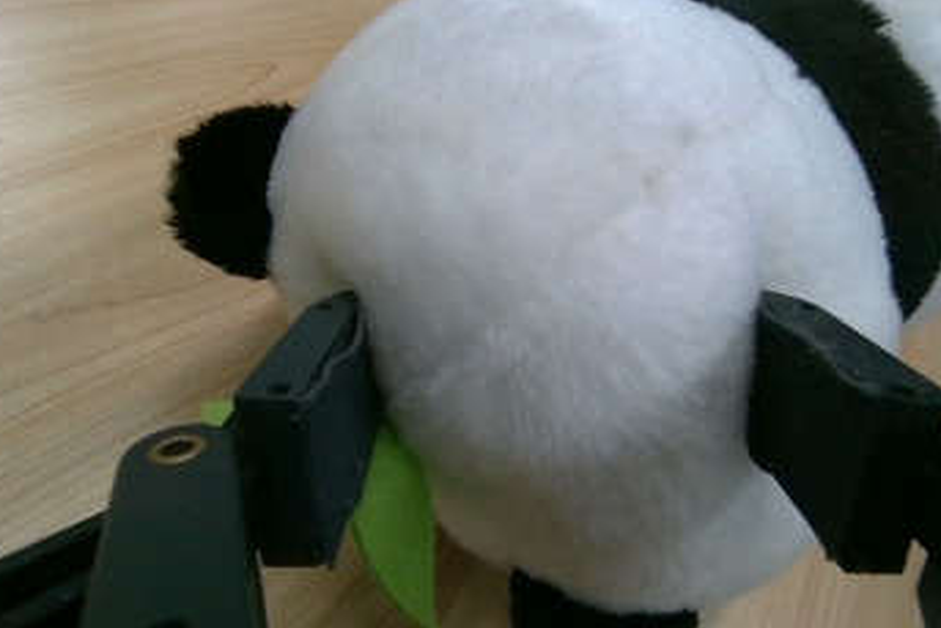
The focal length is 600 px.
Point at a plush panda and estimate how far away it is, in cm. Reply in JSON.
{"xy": [558, 165], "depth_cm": 9.3}
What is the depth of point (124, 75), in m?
0.198
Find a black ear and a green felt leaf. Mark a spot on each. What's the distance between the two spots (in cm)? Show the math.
Black ear: at (220, 220), depth ≈ 12.8 cm
Green felt leaf: at (393, 522), depth ≈ 10.2 cm
Offset in the image plane ≈ 7.0 cm
Depth offset = 12.8 - 10.2 = 2.6 cm
Total distance = √(offset in the image plane² + depth offset²) = √(7.0² + 2.6²) = 7.5 cm
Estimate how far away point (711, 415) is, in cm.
8.8
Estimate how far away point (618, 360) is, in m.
0.093
